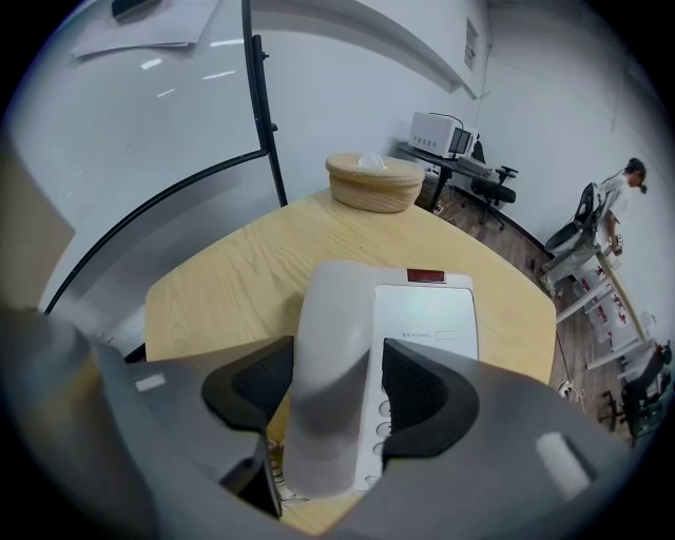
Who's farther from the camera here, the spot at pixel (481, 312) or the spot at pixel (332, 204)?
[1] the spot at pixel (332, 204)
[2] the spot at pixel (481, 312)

[1] the spot at pixel (332, 204)

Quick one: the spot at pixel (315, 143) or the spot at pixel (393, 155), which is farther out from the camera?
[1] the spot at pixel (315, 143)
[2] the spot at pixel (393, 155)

[2] the spot at pixel (393, 155)

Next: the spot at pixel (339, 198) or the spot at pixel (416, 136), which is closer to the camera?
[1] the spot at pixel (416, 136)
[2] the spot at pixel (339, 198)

[2] the spot at pixel (339, 198)

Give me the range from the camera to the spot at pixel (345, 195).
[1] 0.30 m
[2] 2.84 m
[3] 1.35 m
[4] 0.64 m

[1] 0.30 m

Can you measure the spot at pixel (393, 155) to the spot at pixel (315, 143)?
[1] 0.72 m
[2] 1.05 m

[1] 0.72 m

